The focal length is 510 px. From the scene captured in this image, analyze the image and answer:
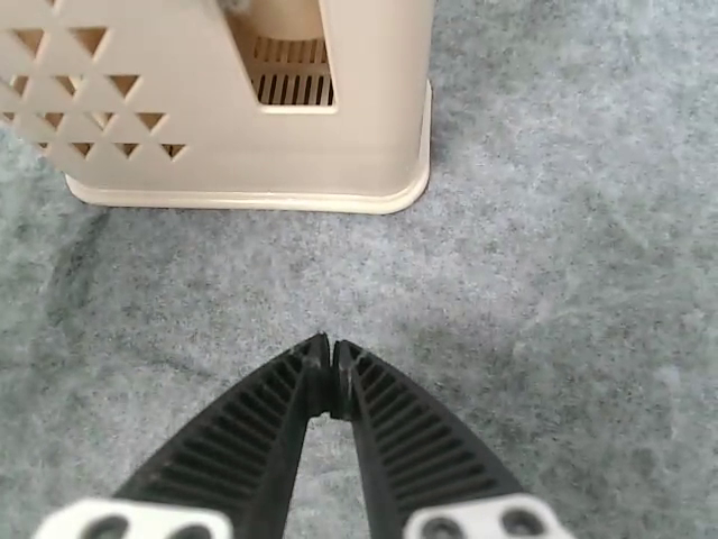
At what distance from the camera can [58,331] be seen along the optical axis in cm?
18.6

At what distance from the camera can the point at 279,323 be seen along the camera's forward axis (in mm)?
178

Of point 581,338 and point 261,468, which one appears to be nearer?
point 261,468

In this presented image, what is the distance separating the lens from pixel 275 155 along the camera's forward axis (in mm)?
164

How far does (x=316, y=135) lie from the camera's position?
0.152 m

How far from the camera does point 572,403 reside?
0.161m

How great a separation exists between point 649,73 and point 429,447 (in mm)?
178

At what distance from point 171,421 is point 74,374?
4.1 centimetres

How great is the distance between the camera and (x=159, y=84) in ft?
0.444

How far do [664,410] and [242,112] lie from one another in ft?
0.511

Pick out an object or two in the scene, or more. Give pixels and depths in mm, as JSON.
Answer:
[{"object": "basket", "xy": [226, 147], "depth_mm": 161}]

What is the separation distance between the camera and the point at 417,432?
99 millimetres

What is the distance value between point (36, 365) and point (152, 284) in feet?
0.159

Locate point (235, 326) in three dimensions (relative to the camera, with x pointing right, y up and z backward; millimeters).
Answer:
(-42, -22, -180)

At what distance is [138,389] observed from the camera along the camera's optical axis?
0.175 metres

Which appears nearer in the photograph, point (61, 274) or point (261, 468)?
point (261, 468)

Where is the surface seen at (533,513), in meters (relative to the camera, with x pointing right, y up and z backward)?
(0.026, -0.036, -0.075)

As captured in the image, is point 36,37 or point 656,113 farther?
point 656,113
